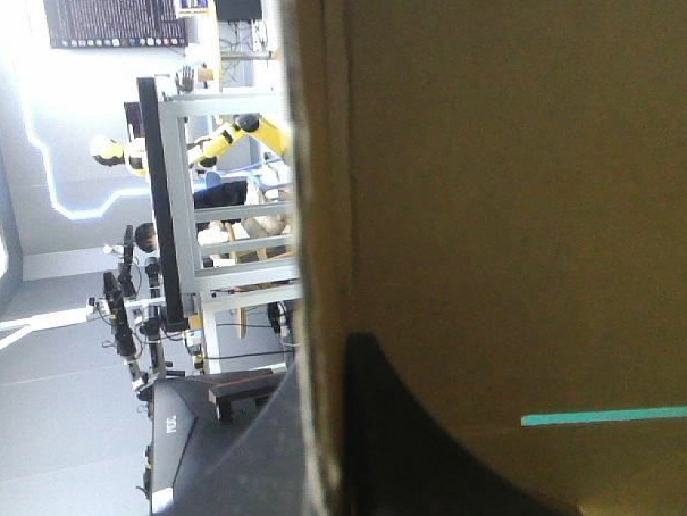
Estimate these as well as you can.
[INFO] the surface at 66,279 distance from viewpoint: 3.96 m
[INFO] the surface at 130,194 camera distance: 4.21 m
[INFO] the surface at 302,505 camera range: 0.06 m
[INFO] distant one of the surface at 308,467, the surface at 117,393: The surface at 117,393
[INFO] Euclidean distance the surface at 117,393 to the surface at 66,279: 1.16 m
